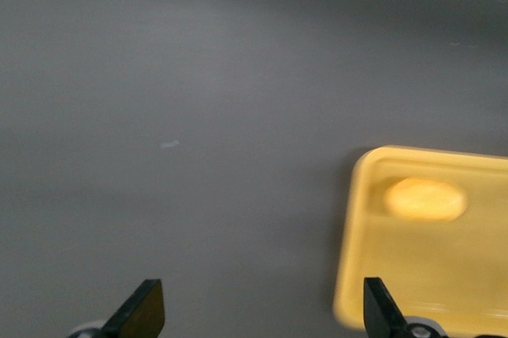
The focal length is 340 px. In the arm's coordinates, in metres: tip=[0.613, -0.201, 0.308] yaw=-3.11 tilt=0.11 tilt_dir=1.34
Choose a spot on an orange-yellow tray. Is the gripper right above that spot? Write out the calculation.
Orange-yellow tray: at (482, 272)
Spot straight below the gripper: (285, 172)
Offset right in the picture ≈ 0.283 m
Offset up in the picture ≈ -0.151 m
Picture right, in the arm's axes = (cos(yaw), sin(yaw)) = (cos(-3.11), sin(-3.11)) = (-1.000, -0.032)
Picture up, in the arm's axes = (-sin(yaw), cos(yaw)) = (0.032, -1.000)
Move = offset right · picture right + offset up · picture up = 0.283 · (-1.000, -0.032) + (-0.151) · (0.032, -1.000) = (-0.288, 0.142) m
New position = tip + move = (0.613, -0.201) + (-0.288, 0.142) = (0.325, -0.059) m
Length of the move = √((-0.288)² + 0.142²) = 0.321 m
Lined up (within 0.02 m)? 0.321 ≥ 0.02, so no
